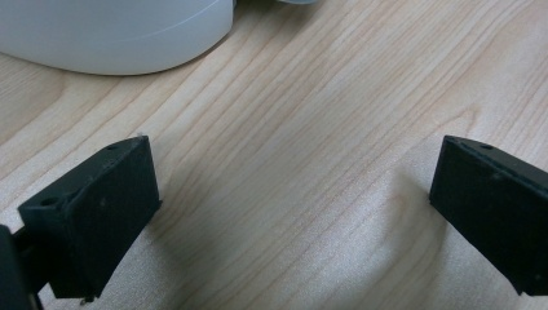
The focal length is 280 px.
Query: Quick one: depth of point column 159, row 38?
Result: 3.8 inches
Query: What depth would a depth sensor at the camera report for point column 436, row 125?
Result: 4.2 inches
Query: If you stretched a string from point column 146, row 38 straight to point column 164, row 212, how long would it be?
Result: 2.3 inches
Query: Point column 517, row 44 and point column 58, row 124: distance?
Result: 7.5 inches
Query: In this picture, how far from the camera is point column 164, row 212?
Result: 3.6 inches
